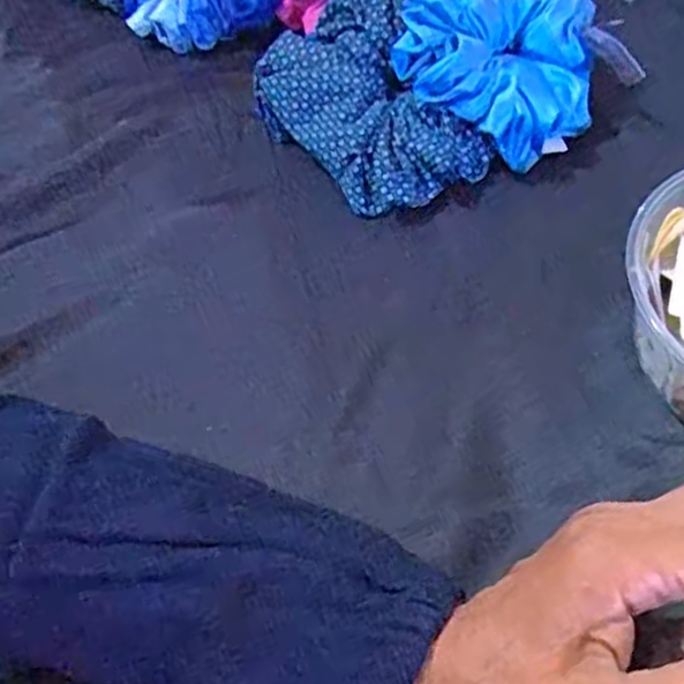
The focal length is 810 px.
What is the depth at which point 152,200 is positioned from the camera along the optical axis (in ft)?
1.502

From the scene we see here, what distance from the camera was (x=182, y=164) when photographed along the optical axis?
18.66 inches

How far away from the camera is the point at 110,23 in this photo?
55.6cm

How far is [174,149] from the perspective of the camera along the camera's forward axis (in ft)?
1.579

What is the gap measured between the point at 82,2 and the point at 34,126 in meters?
0.133

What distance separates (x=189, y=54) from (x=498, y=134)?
8.71 inches

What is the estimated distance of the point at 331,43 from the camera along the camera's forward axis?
455 millimetres

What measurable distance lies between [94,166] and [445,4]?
0.706 feet

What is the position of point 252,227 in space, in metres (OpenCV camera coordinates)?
(-0.050, -0.063, 0.447)

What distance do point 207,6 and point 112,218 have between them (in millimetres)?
166

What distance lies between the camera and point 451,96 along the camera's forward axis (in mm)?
428

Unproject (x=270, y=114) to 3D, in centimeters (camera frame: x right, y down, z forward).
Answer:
(-4.0, -12.9, 45.7)

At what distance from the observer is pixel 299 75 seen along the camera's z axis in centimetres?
44.7

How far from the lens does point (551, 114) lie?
0.433 metres

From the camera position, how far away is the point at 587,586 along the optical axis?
225 mm

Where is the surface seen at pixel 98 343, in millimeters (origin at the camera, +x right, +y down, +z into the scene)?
(-129, 0, 429)
